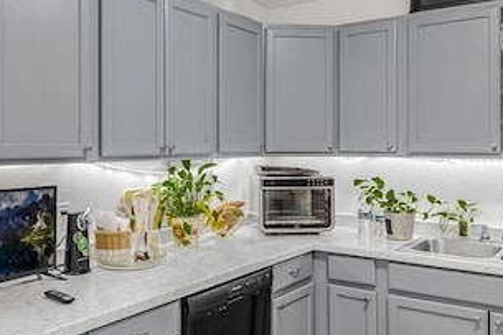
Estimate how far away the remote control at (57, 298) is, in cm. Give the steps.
Edge pixels: (43, 291), (74, 302)
True span across the view ≈ 12.2 cm
Apparent span = √((74 - 43)² + (302 - 291)²) = 33 px
Focal length ≈ 510 px
Depth = focal length · true span / apparent span = 510 · 12.2 / 33 = 188.5 cm
